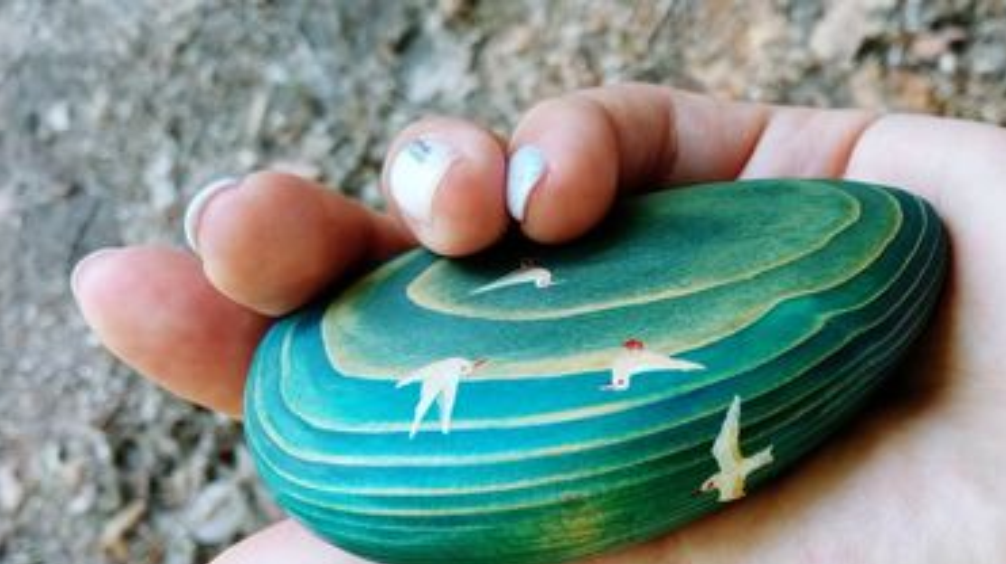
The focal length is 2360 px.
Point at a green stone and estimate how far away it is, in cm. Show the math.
Location: (589, 375)
Endpoints: (264, 473), (942, 267)
Apparent size = √((942 - 264)² + (473 - 267)²) = 709 px
Real size ≈ 9.0 cm
Depth = focal length × real size / apparent size = 2360 × 9.0 / 709 = 30.0 cm
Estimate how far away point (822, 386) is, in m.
0.30
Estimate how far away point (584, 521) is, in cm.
29.2
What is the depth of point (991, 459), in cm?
31.8
